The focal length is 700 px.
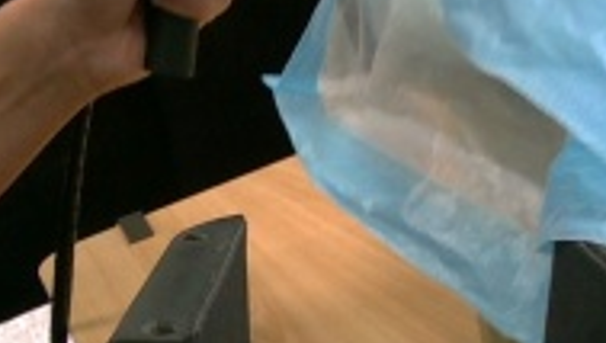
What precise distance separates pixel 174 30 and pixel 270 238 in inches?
8.70

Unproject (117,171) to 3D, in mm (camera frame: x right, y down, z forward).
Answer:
(-342, 3, 1312)

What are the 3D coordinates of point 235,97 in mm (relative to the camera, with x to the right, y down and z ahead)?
(-128, -140, 1378)

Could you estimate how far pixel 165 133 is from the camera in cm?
133.3

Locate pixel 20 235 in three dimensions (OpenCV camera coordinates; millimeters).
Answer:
(-517, 120, 1299)

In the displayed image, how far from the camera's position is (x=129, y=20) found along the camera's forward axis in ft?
1.039

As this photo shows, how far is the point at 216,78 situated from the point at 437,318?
3.340ft

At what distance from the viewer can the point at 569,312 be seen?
9.3cm

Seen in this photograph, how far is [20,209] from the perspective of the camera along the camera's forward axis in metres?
1.280

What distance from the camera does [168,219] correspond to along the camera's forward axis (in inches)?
22.25

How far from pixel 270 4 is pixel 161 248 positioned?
0.905 metres

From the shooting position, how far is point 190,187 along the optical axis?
1389mm

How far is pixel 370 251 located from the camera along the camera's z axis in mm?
470

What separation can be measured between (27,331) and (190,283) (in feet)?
4.881

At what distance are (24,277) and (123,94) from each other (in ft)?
1.313

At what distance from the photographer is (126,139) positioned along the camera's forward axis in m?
1.303

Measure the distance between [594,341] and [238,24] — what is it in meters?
1.291

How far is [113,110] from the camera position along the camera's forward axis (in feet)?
4.190
